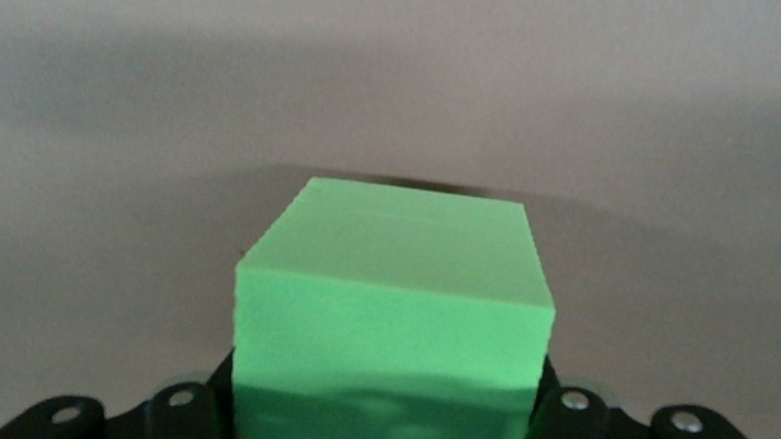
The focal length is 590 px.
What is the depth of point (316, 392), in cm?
11.0
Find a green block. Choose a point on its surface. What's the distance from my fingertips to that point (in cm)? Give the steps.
Where the fingertips would meet: at (395, 360), depth ≈ 16.4 cm
Green block: at (395, 313), depth ≈ 10.6 cm
Ahead = object depth − fingertip depth = 10.6 − 16.4 = -5.8 cm
Right of the fingertips ≈ 0.4 cm
Down from the fingertips ≈ -3.1 cm
Total distance = √(ahead² + right² + down²) = √((-5.8)² + 0.4² + (-3.1)²) = 6.6 cm
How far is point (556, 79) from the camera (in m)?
0.177
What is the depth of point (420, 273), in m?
0.112
